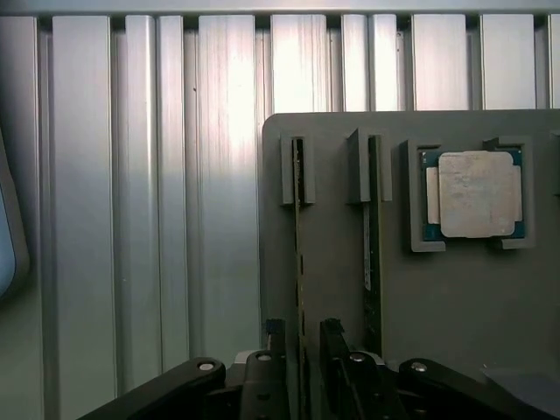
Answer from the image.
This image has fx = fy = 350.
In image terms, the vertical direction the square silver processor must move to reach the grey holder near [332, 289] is down.
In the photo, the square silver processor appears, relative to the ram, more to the right.
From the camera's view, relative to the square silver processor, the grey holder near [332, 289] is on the left.
